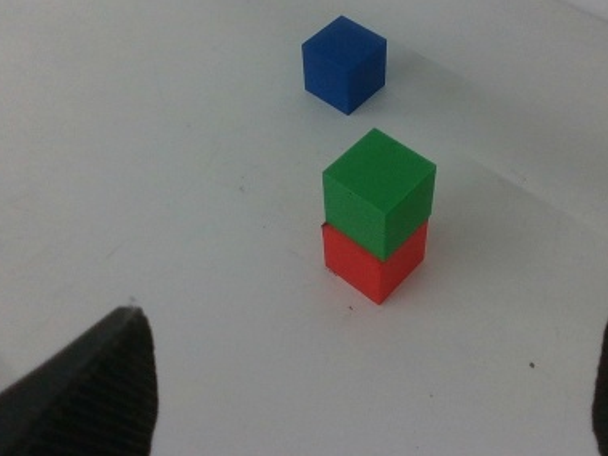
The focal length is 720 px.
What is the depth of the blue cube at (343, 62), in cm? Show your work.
Real size ≈ 7.7 cm
Opposite edges: (306, 40), (382, 87)
Apparent size = √((382 − 306)² + (87 − 40)²) = 89 px
Distance = focal length × real size ÷ apparent size = 720 × 7.7 ÷ 89 = 62.3 cm
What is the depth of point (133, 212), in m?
0.541
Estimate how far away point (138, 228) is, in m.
0.533
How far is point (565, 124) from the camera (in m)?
0.595
